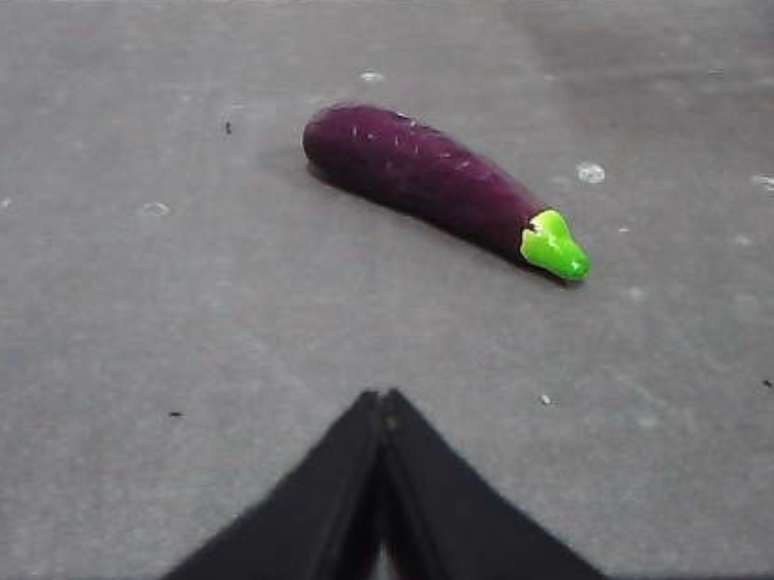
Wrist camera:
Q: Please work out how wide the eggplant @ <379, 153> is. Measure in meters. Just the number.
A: 0.038
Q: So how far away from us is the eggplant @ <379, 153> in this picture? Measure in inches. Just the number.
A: 16.4
